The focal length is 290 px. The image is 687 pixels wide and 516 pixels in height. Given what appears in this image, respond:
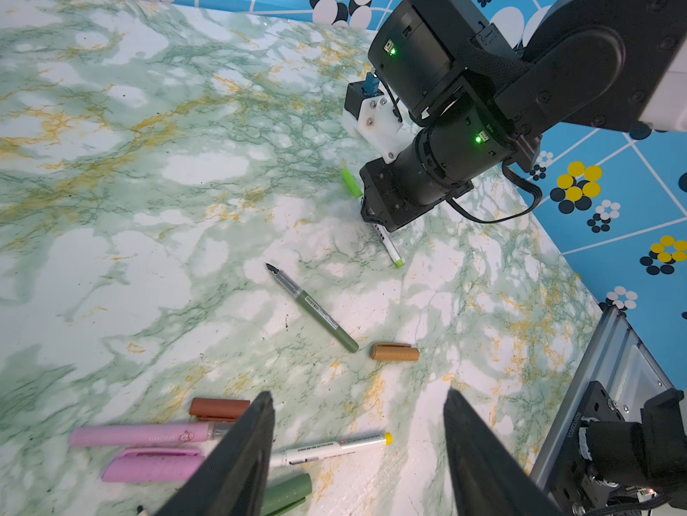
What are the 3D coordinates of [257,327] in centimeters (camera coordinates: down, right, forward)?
(5.8, -7.8, 27.4)

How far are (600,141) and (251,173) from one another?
611 millimetres

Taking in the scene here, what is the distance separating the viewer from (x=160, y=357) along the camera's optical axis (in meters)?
0.237

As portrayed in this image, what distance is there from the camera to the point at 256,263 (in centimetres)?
29.6

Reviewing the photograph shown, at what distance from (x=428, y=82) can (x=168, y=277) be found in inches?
10.02

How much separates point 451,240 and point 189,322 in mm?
353

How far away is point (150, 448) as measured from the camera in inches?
8.40

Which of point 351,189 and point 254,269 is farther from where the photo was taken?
point 351,189

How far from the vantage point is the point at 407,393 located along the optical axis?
1.020ft

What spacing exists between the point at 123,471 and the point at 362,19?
724 millimetres

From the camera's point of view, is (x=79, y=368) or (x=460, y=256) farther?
(x=460, y=256)

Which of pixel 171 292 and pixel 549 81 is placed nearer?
pixel 549 81

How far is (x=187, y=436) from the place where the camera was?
219 mm

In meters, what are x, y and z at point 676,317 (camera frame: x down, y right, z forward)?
(0.103, 0.606, 0.500)

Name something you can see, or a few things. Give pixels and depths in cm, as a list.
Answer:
- pink pen (141, 434): 21.0 cm

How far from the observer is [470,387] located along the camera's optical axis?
0.346 m

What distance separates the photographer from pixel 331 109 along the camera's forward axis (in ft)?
1.414

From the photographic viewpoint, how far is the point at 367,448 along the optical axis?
27.0cm
